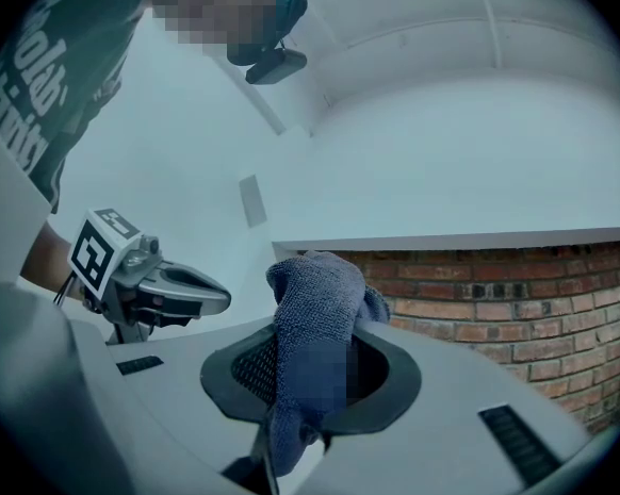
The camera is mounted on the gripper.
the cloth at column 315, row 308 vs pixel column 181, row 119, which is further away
Pixel column 181, row 119.
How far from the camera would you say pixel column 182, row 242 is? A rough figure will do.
Approximately 54 cm.
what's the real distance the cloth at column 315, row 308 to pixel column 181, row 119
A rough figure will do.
Approximately 97 cm.
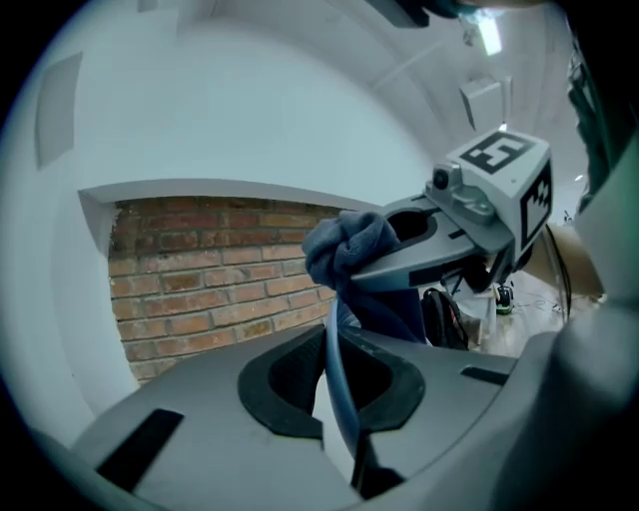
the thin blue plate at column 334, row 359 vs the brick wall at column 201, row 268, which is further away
The brick wall.
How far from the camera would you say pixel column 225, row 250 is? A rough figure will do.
Approximately 40 cm.
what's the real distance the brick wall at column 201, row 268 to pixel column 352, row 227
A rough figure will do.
Approximately 44 cm.
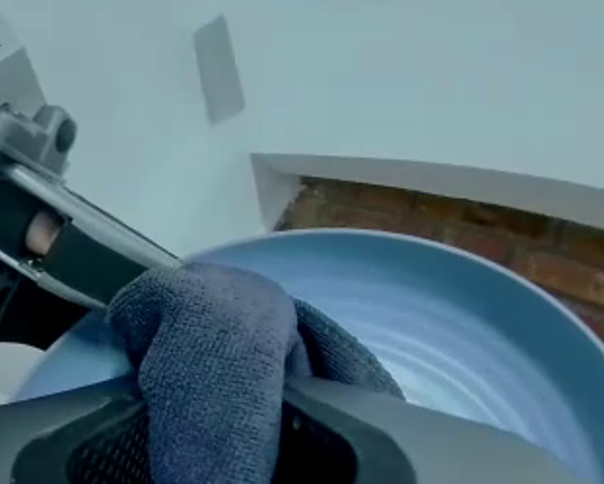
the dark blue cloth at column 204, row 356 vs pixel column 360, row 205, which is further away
Pixel column 360, row 205.
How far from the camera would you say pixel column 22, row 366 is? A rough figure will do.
Approximately 40 cm.
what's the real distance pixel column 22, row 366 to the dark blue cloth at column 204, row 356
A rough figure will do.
Approximately 65 cm.
